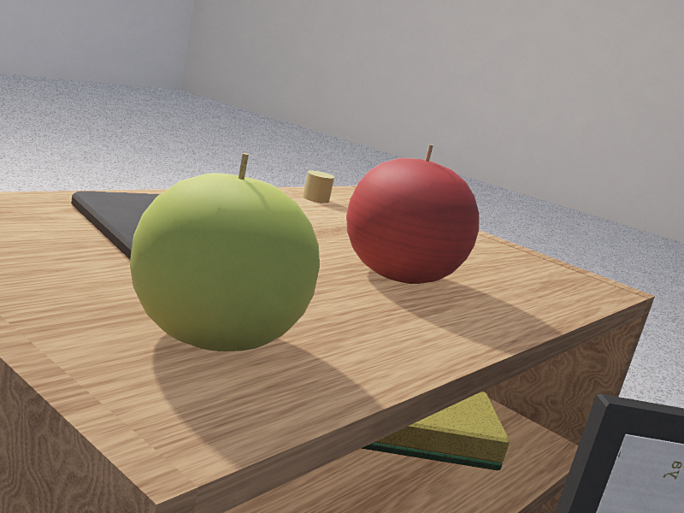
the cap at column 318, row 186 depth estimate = 0.586 meters.
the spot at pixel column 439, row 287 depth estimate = 0.436 meters.
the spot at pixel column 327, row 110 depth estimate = 4.301 meters.
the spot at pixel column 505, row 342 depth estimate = 0.369 meters.
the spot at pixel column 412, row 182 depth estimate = 0.394 meters.
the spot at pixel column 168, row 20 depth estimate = 4.658 meters.
